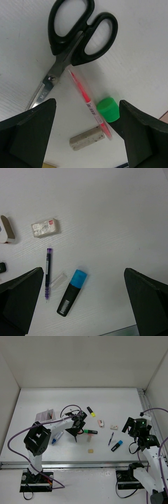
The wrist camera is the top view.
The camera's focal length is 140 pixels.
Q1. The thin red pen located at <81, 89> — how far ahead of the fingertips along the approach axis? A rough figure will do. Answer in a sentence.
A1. For the fingertips to be even with the thin red pen located at <81, 89>, the arm must advance 2 cm.

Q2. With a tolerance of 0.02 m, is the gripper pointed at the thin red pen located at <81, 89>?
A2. yes

